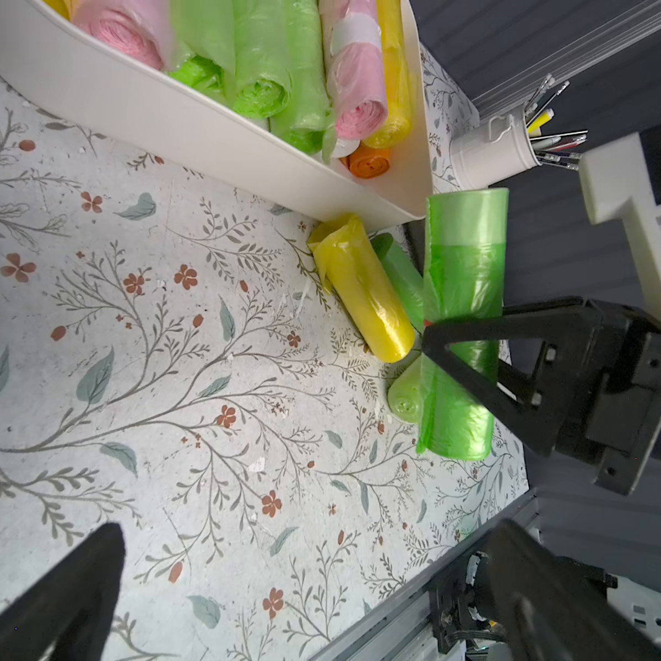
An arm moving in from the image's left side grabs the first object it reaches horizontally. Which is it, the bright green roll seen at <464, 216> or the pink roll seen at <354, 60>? The pink roll
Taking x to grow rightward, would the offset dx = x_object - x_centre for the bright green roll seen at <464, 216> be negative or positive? Positive
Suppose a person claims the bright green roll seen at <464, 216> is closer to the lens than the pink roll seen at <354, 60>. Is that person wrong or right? Right
